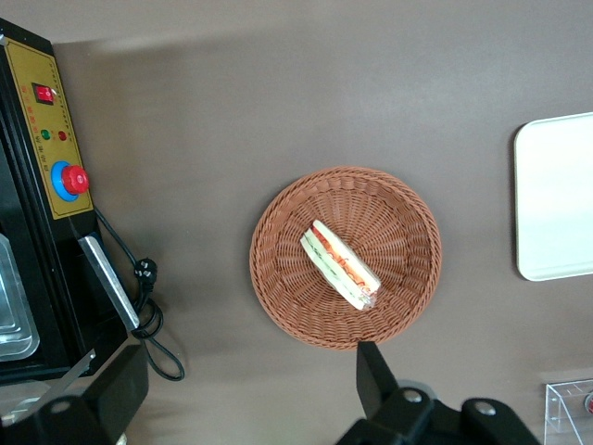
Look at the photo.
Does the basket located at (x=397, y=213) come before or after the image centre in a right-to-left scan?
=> before
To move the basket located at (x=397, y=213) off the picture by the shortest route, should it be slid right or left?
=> right
